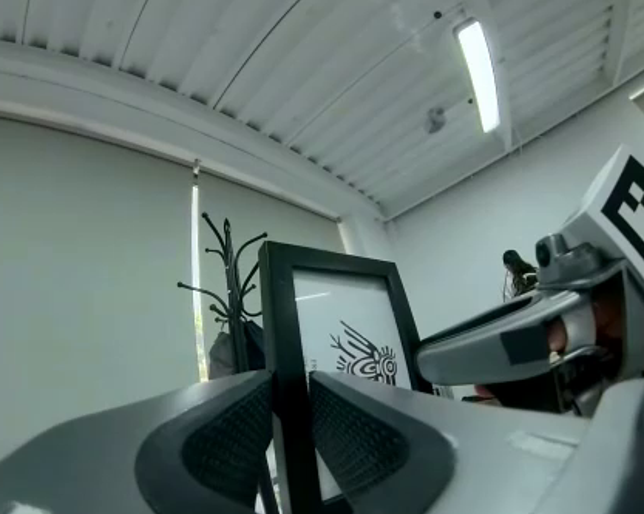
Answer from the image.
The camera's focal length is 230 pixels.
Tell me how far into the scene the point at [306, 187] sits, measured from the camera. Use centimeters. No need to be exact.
Around 226cm.
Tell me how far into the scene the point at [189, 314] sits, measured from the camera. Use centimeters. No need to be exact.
Around 108cm.
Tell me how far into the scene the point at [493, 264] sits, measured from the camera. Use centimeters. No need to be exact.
Around 272cm.
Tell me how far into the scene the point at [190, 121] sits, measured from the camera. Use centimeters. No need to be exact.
Around 129cm.
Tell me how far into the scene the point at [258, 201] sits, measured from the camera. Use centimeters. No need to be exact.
Around 188cm.
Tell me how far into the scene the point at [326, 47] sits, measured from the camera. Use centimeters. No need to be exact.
Around 129cm.
